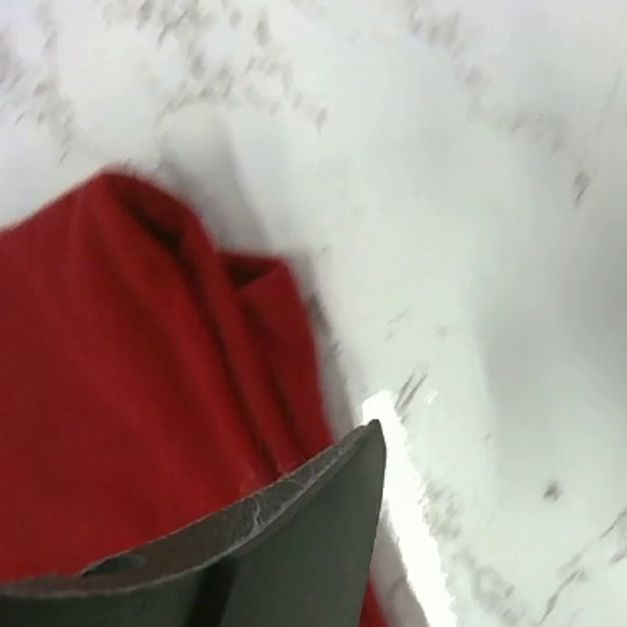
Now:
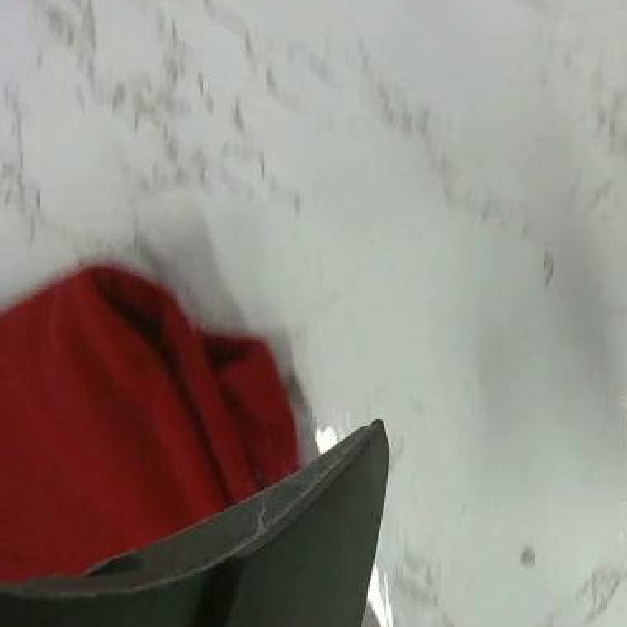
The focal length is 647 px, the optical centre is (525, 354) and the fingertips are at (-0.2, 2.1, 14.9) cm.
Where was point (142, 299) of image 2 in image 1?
[163, 213]
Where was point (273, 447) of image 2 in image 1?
[292, 369]
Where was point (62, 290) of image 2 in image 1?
[82, 197]
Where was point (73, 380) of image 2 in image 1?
[96, 291]
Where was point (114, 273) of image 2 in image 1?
[135, 184]
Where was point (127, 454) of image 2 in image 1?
[149, 368]
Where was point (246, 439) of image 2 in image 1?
[265, 357]
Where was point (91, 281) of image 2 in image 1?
[111, 189]
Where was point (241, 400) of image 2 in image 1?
[262, 318]
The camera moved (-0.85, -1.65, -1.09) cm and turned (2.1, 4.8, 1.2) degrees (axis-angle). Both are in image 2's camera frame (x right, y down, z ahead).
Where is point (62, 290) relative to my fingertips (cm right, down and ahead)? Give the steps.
Match in image 1: (82, 197)
Lens distortion: small
Corrected for the turn = (82, 197) rotated by (-2.1, -4.8, -1.2) degrees = (-2, 223)
Shift in y = 223 - 290 = -67 px
Pixels from centre = 223 - 354 = -131 px
Depth = (focal length · move down - pixels from centre · move ahead) / shift = (647 · (-1.65) - (-131) · (-1.09)) / (-67) = (-1067.55 - 142.79) / (-67) = -1210.34 / (-67) = 18.1 cm
Right of the camera = (x - centre x) · depth / focal length = (62 - 525) · 18.1 / 647 = -13.0 cm
Down from the camera = (y - centre y) · depth / focal length = (290 - 354) · 18.1 / 647 = -1.8 cm
From the fingertips = (right, down, depth) - fingertips = (-13.0, -1.8, 18.1) - (-0.2, 2.1, 14.9) = (-12.8, -3.9, 3.2) cm
If I closed now, would that point be between the fingertips? no
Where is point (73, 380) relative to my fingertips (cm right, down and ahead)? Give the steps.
Match in image 1: (96, 291)
Lens distortion: small
Corrected for the turn = (96, 291) rotated by (-2.1, -4.8, -1.2) degrees = (13, 322)
Shift in x = 13 - 73 = -60 px
Pixels from centre = 13 - 525 = -512 px
Depth = (focal length · move right - pixels from centre · move ahead) / shift = (647 · (-0.85) - (-512) · (-1.09)) / (-60) = (-549.95 - 558.08) / (-60) = -1108.03 / (-60) = 18.5 cm
Right of the camera ≈ -13.1 cm
Down from the camera ≈ 0.7 cm
From the fingertips = (right, down, depth) - fingertips = (-13.1, 0.7, 18.5) - (-0.2, 2.1, 14.9) = (-12.9, -1.4, 3.6) cm
If I closed now, would that point be between the fingertips? no
